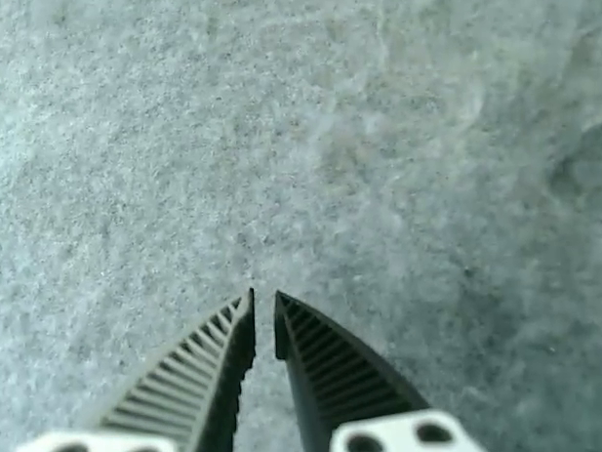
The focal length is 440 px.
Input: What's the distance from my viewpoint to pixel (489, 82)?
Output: 141 mm
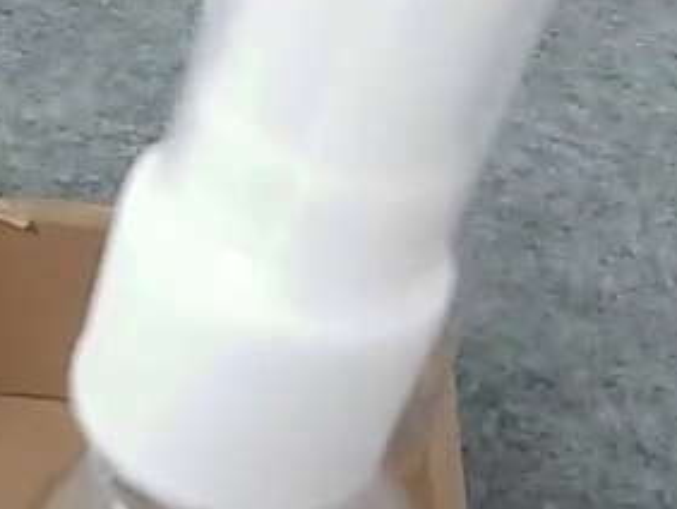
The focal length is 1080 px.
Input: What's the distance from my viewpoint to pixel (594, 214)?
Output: 258 mm
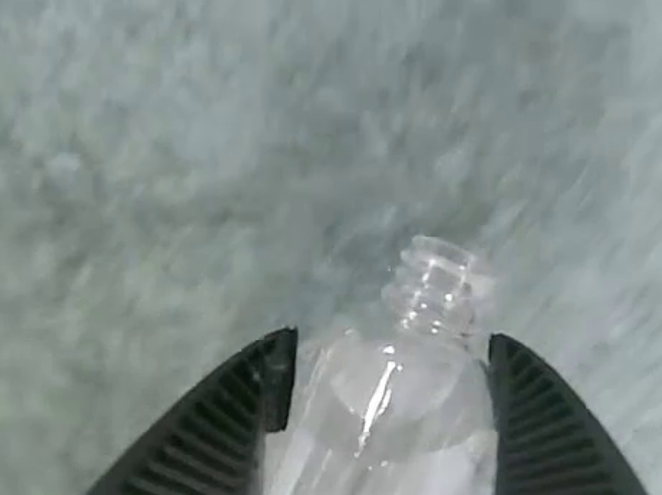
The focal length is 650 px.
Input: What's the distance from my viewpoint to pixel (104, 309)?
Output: 154 mm
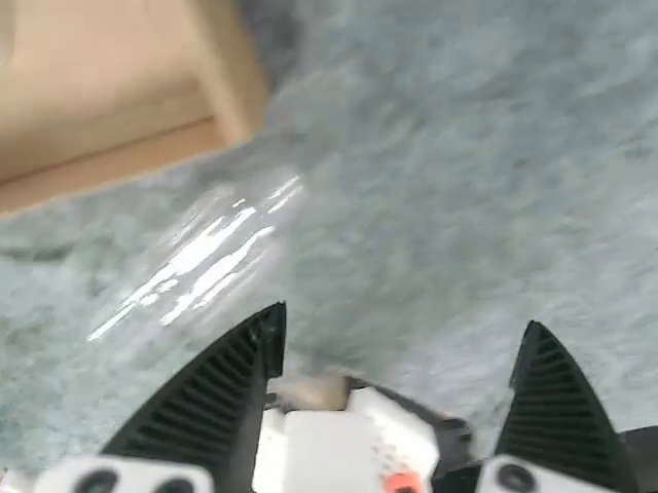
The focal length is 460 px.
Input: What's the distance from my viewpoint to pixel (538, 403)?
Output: 94 mm
